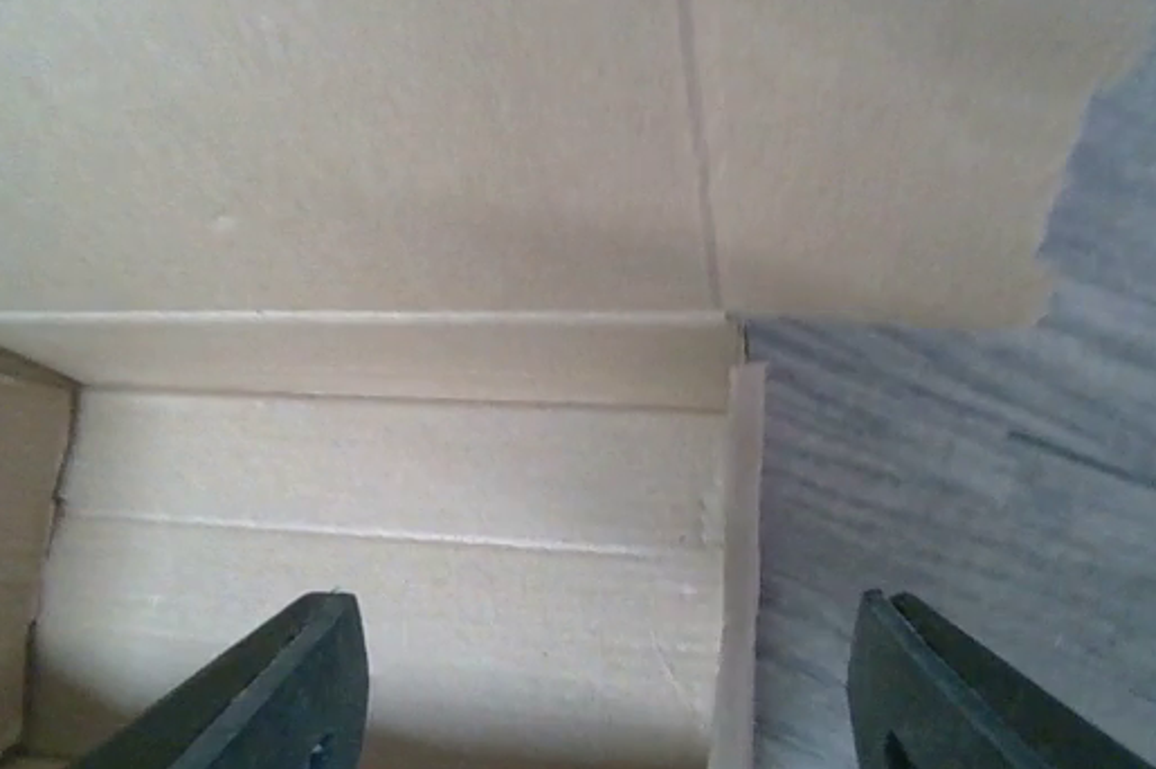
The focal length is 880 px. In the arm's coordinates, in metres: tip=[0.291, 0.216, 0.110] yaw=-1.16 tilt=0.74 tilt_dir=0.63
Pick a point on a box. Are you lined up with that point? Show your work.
Box: at (275, 225)
Spot straight below the gripper: (695, 613)
Error right in the picture ≈ -0.061 m
Error up in the picture ≈ 0.063 m
Picture right, in the arm's axes = (cos(yaw), sin(yaw)) = (cos(-1.16), sin(-1.16)) = (0.399, -0.917)
Picture up, in the arm's axes = (-sin(yaw), cos(yaw)) = (0.917, 0.399)
Move = error right * picture right + error up * picture up = -0.061 * (0.399, -0.917) + 0.063 * (0.917, 0.399) = (0.033, 0.081) m
Target = tip + move = (0.291, 0.216) + (0.033, 0.081) = (0.324, 0.297) m
Distance to move = sqrt(0.033^2 + 0.081^2) = 0.087 m
Lined up (within 0.02 m)? 0.087 >= 0.02, so no
